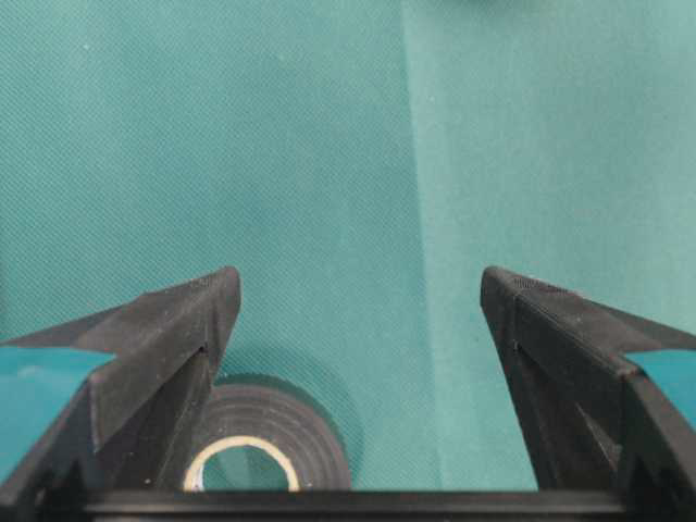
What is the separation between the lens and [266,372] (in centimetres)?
24.0

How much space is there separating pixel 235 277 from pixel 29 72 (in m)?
0.129

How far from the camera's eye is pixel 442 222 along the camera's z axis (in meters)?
0.243

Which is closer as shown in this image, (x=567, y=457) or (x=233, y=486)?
(x=567, y=457)

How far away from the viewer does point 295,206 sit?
0.240m

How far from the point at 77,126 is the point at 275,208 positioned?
73mm

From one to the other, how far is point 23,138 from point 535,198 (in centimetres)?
17.9

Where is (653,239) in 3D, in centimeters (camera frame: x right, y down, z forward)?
(11.3, -0.6, 24.6)

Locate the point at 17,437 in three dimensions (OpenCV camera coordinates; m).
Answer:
(-0.042, 0.024, 0.090)

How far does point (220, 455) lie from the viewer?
0.784ft

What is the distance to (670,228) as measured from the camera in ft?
0.806

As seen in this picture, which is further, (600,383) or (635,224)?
(635,224)

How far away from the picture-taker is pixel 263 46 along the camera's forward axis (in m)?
0.240

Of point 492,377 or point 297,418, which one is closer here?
point 297,418

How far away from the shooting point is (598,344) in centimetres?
10.4

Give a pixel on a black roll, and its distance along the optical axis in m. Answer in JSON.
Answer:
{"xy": [283, 429], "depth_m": 0.222}

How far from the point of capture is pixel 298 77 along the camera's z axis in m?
0.240

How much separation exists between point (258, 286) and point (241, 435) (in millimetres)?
50
